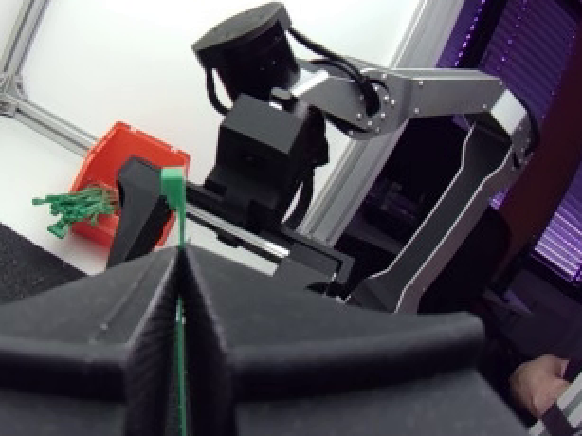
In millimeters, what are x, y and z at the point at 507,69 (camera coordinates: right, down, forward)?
(1461, -857, 2442)

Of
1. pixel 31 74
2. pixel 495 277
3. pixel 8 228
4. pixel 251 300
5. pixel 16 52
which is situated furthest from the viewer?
pixel 495 277

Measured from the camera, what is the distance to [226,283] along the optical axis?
0.08 m

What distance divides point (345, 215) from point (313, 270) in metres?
0.61

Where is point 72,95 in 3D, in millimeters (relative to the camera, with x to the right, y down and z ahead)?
(-436, -242, 760)

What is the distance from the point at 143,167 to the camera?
10.85 inches

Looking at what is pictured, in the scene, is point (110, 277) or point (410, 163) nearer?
point (110, 277)

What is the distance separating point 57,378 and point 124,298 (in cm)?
2.7

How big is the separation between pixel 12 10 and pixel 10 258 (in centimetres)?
54.0

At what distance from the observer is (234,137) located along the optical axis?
9.09 inches

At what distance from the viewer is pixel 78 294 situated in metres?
0.06

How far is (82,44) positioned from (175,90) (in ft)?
0.70

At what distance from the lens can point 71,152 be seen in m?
0.76

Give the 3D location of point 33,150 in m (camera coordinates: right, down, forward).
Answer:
(-0.464, -0.112, 0.671)

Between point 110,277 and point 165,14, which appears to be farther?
point 165,14

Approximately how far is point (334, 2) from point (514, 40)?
2.25 m

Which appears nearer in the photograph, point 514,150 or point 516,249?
point 514,150

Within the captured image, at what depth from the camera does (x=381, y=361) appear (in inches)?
1.79

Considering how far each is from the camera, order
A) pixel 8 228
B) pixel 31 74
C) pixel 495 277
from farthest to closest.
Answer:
pixel 495 277, pixel 31 74, pixel 8 228

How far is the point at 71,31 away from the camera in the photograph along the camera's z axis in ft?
2.32

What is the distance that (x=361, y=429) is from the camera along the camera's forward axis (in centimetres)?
4.4

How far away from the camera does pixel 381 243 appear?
158.2cm

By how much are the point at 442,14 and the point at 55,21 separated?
77.6 centimetres
